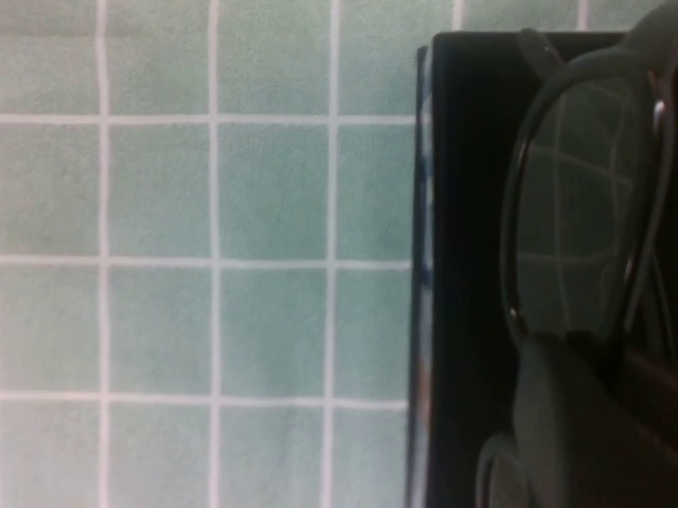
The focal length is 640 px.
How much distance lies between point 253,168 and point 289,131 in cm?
1.9

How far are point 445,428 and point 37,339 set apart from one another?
0.156m

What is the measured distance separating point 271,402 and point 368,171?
0.094 m

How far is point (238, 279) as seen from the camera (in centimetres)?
24.0

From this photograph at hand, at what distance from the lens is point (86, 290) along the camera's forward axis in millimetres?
243

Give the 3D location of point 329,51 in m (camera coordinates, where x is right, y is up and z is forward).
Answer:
(-0.002, 0.074, 0.219)

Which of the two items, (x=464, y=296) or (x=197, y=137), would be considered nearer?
(x=464, y=296)

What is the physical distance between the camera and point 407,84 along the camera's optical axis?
0.224m

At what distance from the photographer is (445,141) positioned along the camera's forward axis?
190 mm

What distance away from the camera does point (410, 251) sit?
23.7 centimetres

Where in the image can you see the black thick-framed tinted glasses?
[577,255]

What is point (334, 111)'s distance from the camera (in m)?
0.229

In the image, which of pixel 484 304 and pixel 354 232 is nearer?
pixel 484 304

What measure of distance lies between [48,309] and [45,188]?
0.148 ft

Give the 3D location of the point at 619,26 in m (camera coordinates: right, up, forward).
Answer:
(0.095, 0.081, 0.219)

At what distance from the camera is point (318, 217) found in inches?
9.34

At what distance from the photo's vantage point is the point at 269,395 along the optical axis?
0.243 meters
